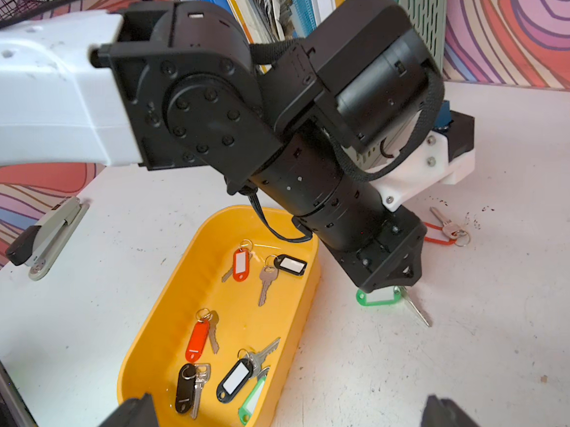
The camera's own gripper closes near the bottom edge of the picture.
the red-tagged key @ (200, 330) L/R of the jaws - Left
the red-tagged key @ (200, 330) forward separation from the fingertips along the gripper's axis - 0.249 m
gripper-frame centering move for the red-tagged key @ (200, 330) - 0.118 m left and 0.196 m down
